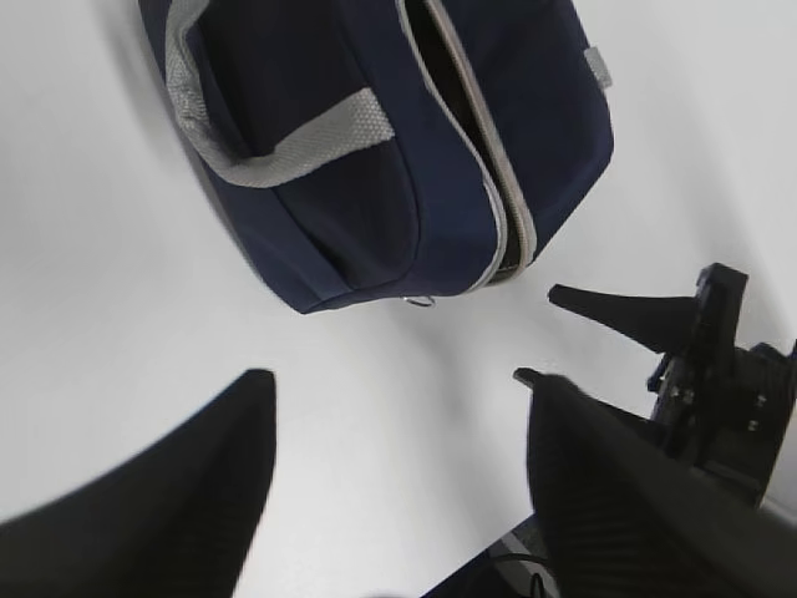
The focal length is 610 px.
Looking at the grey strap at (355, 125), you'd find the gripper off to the right in this shot.
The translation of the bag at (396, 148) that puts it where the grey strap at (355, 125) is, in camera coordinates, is 14 mm to the left, 8 mm up and 2 mm forward.
